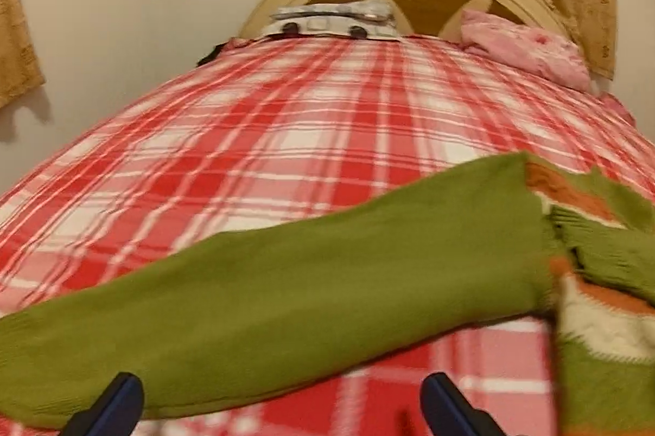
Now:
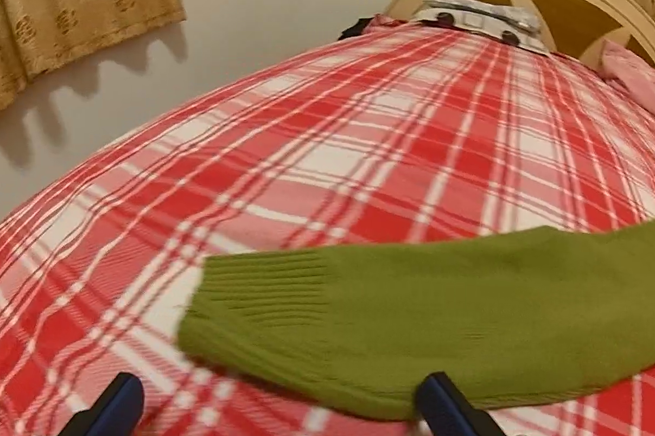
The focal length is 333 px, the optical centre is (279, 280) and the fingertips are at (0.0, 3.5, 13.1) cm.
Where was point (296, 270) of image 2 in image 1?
[13, 327]
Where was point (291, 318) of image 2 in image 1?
[3, 363]
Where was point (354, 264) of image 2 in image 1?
[48, 314]
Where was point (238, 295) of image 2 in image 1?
out of view
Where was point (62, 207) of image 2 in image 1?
out of view
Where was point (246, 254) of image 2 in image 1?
out of view
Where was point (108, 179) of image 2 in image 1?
out of view
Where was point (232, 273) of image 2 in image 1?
out of view
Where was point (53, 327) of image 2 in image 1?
out of view
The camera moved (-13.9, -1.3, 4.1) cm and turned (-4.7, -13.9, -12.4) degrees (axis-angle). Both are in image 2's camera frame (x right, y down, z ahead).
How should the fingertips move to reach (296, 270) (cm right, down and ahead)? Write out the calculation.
In image 1: (13, 327)
Lens distortion: too large to triangulate
Estimated depth ≈ 16.2 cm
Right of the camera = (x - centre x) · depth / focal length = (296 - 279) · 16.2 / 333 = 0.8 cm
Down from the camera = (y - centre y) · depth / focal length = (270 - 280) · 16.2 / 333 = -0.5 cm
From the fingertips = (right, down, depth) - fingertips = (0.8, -0.5, 16.2) - (0.0, 3.5, 13.1) = (0.8, -4.0, 3.1) cm
Between the fingers? no
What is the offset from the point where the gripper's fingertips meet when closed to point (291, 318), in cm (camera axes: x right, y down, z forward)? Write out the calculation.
In image 1: (3, 363)
Lens distortion: too large to triangulate
Estimated depth ≈ 14.6 cm
Right of the camera = (x - centre x) · depth / focal length = (291 - 279) · 14.6 / 333 = 0.5 cm
Down from the camera = (y - centre y) · depth / focal length = (318 - 280) · 14.6 / 333 = 1.7 cm
From the fingertips = (right, down, depth) - fingertips = (0.5, 1.7, 14.6) - (0.0, 3.5, 13.1) = (0.5, -1.8, 1.5) cm
Between the fingers? no
